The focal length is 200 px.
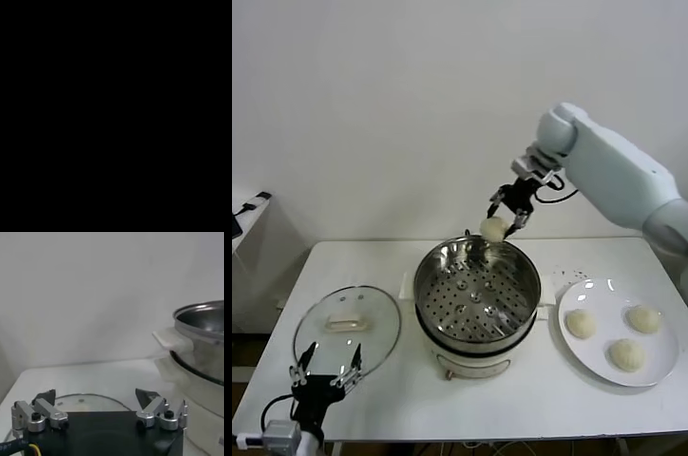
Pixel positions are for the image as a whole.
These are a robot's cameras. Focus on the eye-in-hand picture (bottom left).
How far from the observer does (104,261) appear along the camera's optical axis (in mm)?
615

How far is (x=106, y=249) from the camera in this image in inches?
23.80

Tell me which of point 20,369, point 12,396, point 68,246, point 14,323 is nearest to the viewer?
point 12,396

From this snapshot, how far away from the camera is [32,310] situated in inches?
25.15

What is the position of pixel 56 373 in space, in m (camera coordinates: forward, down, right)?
(0.667, 0.099, -0.190)

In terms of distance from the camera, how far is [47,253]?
0.587 meters

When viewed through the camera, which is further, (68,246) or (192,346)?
(68,246)

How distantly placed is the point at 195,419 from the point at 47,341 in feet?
1.673

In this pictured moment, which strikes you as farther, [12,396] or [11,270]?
[11,270]

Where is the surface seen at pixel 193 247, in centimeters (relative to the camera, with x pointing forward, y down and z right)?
(63.4, -28.7, 24.2)

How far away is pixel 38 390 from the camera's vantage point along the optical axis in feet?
1.867

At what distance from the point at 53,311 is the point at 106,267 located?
0.731 ft

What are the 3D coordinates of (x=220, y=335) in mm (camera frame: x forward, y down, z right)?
(277, -10, 139)

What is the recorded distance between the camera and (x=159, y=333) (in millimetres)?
380

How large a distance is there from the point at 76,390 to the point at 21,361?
10.76 inches

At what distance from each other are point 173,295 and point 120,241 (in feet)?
0.785

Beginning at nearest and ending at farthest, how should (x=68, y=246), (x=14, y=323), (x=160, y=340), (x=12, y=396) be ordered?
(x=160, y=340) < (x=12, y=396) < (x=68, y=246) < (x=14, y=323)

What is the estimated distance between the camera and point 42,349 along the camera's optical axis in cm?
69.2

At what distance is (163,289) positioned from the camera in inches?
26.29

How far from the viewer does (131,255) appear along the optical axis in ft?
2.030

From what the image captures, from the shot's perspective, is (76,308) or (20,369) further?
(20,369)

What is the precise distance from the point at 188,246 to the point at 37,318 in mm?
519

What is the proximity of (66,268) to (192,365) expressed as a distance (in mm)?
468
